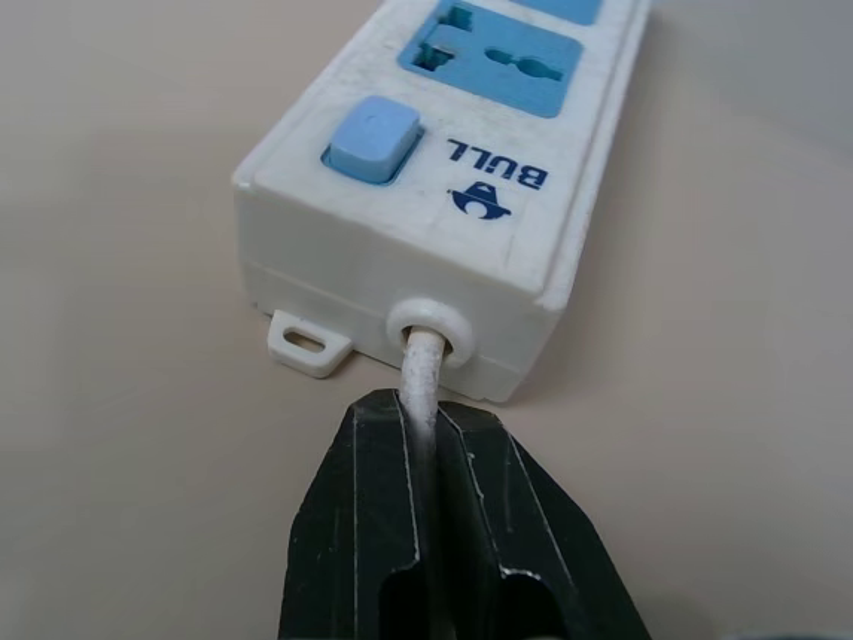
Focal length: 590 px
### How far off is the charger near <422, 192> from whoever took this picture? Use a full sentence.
The distance between the lens and the charger near <422, 192> is 10.0 cm.

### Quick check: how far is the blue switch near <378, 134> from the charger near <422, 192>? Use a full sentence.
The blue switch near <378, 134> and the charger near <422, 192> are 1.3 cm apart.

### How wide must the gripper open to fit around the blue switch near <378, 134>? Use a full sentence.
Edge to edge, the blue switch near <378, 134> spans 1.3 cm.

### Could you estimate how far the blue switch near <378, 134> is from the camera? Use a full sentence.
The camera's distance to the blue switch near <378, 134> comes out to 10.0 cm.

